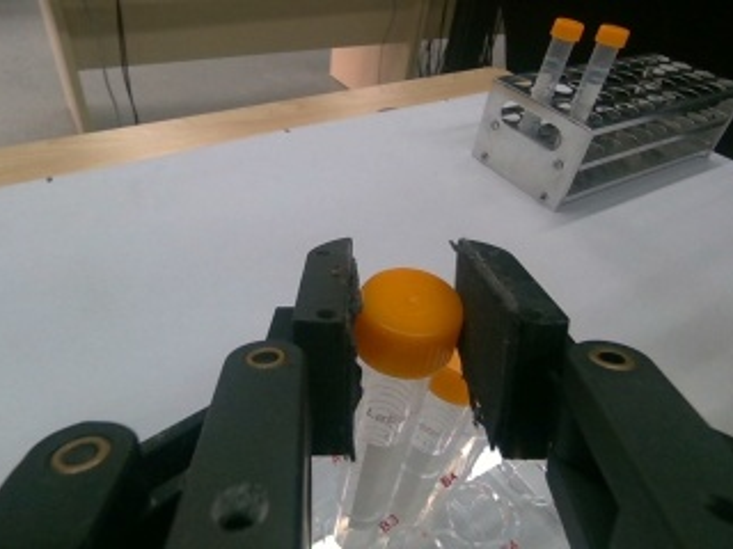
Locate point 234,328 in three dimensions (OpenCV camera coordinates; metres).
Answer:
(-0.075, 0.030, 0.280)

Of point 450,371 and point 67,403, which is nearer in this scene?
point 450,371

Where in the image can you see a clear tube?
(408, 321)

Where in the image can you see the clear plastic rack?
(489, 515)

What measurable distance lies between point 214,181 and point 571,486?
1.184 ft

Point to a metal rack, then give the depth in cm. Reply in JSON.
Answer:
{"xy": [612, 126], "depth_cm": 37.3}

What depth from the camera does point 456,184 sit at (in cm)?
42.3

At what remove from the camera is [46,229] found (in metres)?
0.32

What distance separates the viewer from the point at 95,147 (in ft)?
1.44

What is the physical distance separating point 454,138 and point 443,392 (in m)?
0.41

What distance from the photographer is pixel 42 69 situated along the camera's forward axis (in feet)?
6.88

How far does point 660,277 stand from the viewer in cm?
36.0

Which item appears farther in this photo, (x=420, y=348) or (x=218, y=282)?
(x=218, y=282)

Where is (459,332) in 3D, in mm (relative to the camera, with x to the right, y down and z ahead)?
(19, 12, 104)

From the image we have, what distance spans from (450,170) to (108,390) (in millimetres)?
319

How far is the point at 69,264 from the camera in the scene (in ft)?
0.99

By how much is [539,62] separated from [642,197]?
1.15m

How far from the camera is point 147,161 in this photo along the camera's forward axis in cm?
39.6

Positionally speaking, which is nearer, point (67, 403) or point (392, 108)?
point (67, 403)

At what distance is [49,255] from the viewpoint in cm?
30.4
